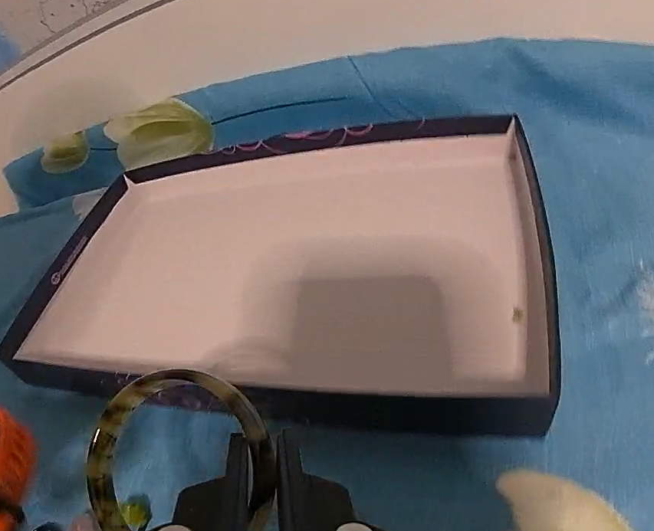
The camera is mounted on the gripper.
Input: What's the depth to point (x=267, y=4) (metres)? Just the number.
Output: 0.336
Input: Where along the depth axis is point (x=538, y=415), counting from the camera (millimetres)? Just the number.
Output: 141
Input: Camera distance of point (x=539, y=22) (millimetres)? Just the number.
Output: 294
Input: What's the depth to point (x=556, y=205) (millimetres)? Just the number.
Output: 237
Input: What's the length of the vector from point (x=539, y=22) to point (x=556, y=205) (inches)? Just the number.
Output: 6.5
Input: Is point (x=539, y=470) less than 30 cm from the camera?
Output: yes
